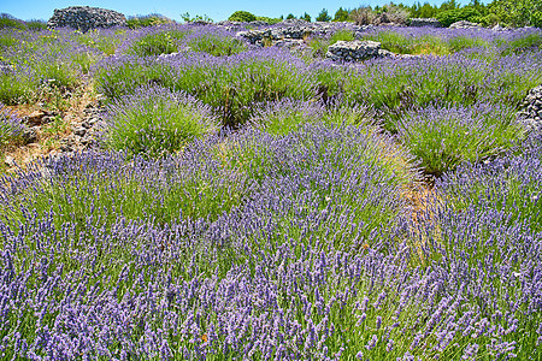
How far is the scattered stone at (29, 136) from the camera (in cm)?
437.9
